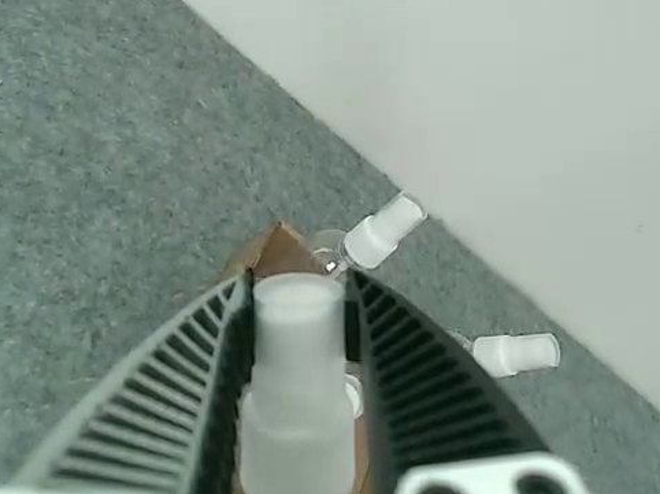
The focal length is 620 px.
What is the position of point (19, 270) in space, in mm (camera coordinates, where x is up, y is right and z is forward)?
(-11, -156, 315)

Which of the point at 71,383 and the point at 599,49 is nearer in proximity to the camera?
the point at 71,383

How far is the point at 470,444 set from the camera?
8.7 cm

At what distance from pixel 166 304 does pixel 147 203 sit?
0.203 ft

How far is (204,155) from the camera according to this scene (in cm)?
39.9

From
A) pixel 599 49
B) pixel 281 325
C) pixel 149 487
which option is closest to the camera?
pixel 149 487

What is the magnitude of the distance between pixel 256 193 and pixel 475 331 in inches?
8.61

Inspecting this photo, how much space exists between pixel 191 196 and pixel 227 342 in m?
0.285

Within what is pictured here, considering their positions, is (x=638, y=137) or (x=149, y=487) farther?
(x=638, y=137)

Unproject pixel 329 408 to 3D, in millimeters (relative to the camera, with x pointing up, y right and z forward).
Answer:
(-34, 0, 133)

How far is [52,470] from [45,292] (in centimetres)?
26.0

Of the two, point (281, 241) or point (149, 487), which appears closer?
point (149, 487)

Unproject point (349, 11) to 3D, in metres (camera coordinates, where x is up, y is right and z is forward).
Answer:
(0.185, 0.016, 0.478)

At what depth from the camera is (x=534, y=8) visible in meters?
0.426

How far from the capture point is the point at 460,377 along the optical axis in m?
0.100

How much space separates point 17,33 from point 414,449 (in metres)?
0.363

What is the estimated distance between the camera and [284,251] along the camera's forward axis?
0.374 metres

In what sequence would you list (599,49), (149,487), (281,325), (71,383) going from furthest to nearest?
(599,49) → (71,383) → (281,325) → (149,487)

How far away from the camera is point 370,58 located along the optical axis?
1.647 ft

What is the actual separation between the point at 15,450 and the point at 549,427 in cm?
37.9

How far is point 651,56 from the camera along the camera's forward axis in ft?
1.372

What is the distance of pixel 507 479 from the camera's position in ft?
0.251

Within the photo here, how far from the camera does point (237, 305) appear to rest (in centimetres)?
12.1
